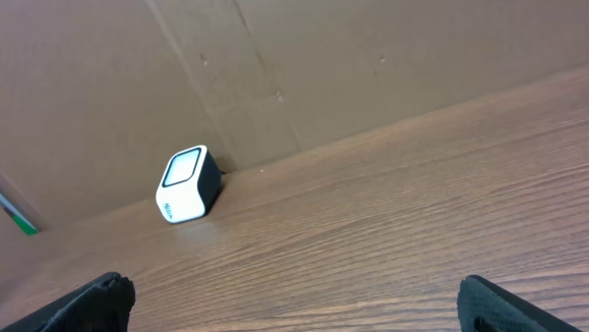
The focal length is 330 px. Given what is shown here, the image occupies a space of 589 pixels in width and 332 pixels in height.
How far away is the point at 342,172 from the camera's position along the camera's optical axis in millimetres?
517

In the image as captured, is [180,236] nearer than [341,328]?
No

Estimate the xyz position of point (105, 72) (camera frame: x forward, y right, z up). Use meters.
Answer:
(0.646, -0.367, 0.181)

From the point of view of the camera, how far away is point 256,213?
51.6 cm

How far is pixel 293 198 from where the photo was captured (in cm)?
51.1

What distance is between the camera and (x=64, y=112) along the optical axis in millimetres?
708

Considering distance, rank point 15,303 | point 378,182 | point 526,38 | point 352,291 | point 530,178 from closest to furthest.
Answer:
point 352,291
point 530,178
point 378,182
point 526,38
point 15,303

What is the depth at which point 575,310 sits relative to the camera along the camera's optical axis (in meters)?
0.221

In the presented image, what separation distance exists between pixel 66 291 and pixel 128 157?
29.9cm

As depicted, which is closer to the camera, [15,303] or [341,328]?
[341,328]

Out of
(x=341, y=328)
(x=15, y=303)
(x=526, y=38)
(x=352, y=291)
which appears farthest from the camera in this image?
(x=15, y=303)

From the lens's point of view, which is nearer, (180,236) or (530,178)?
(530,178)

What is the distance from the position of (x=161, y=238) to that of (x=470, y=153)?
503mm

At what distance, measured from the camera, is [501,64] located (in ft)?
1.717

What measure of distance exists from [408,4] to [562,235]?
15.31 inches

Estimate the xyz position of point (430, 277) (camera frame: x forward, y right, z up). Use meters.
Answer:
(0.290, 0.122, -0.099)

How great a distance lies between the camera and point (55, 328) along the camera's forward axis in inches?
2.58

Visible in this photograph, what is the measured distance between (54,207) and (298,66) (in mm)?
741

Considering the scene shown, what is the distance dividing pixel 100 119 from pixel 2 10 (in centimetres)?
24.2

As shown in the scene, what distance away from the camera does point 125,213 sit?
75.4 centimetres

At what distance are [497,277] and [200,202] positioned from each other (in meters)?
0.444

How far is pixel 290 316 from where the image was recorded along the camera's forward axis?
0.316 m

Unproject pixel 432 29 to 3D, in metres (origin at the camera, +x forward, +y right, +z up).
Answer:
(0.515, 0.218, 0.216)
